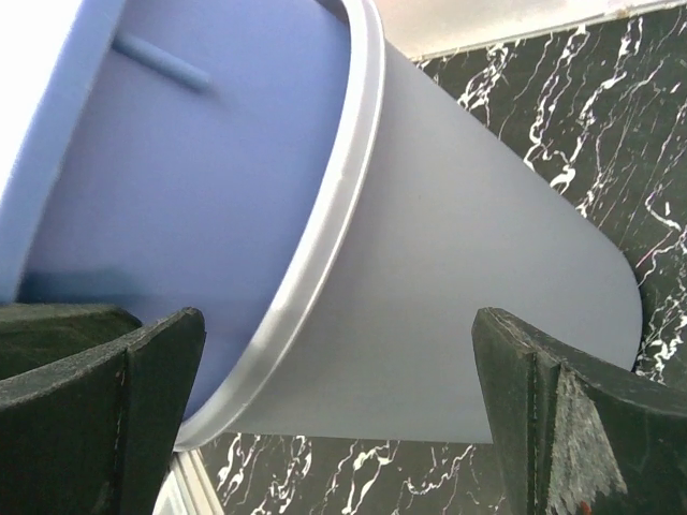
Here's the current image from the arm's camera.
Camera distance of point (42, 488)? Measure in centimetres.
7.3
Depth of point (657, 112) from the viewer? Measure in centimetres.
37.9
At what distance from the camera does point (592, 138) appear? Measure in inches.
16.5
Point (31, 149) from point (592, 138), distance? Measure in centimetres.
43.7
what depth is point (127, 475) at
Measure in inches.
3.9
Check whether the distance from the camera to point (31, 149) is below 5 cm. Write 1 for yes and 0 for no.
0
